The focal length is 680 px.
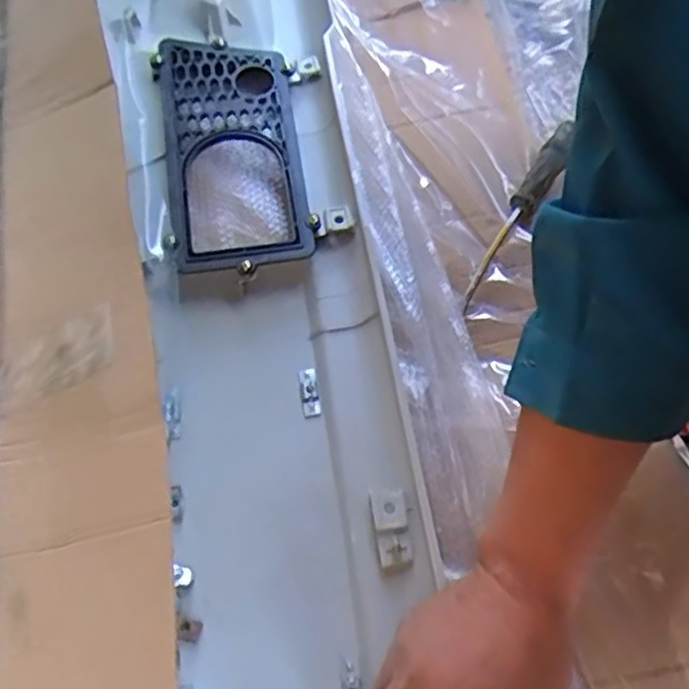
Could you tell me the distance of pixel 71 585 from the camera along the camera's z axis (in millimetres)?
421

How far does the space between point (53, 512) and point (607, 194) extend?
0.39m

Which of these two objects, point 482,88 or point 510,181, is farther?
point 482,88

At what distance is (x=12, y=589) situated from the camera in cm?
42.5

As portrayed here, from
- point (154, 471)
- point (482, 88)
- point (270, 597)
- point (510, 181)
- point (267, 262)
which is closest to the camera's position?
point (154, 471)

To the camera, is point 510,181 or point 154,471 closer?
point 154,471

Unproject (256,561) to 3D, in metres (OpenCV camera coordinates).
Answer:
(-0.065, 0.160, 0.500)

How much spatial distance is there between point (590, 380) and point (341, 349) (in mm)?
253

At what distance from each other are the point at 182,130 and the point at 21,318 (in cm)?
24.3

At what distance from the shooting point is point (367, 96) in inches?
26.92

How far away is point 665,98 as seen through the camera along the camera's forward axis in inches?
11.84

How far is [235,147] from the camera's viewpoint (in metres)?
0.65

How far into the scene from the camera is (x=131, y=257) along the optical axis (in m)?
0.51

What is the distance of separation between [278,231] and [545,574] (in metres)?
0.37

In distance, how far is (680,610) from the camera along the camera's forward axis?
1.395ft

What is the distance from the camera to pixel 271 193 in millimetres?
637

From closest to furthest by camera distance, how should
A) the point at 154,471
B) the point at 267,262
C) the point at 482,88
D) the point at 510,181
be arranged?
1. the point at 154,471
2. the point at 267,262
3. the point at 510,181
4. the point at 482,88

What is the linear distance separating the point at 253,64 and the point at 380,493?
0.43 meters

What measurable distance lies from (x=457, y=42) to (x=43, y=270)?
50.0cm

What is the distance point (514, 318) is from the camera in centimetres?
58.9

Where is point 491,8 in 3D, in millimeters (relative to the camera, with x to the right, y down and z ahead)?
(169, -387, 781)

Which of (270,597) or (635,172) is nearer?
(635,172)

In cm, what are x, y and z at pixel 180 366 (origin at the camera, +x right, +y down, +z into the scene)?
(-13.8, 1.8, 57.1)
